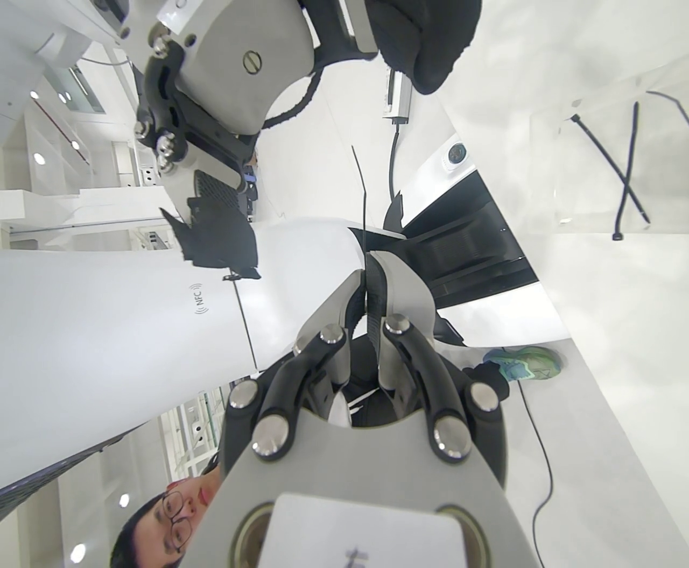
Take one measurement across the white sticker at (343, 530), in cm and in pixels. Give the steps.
Physical size ≈ 3.7 cm
Opposite edges: (268, 530), (461, 530)
Size in pixels = 461 − 268 = 193 px
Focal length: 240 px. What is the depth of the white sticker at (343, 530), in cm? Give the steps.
Depth = focal length × physical size ÷ size in pixels = 240 × 3.7 ÷ 193 = 4.6 cm
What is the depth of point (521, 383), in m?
0.968
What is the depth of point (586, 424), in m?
0.804
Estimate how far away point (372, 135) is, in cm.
145.8
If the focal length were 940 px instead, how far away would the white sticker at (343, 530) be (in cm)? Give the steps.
Depth = focal length × physical size ÷ size in pixels = 940 × 3.7 ÷ 193 = 18.0 cm
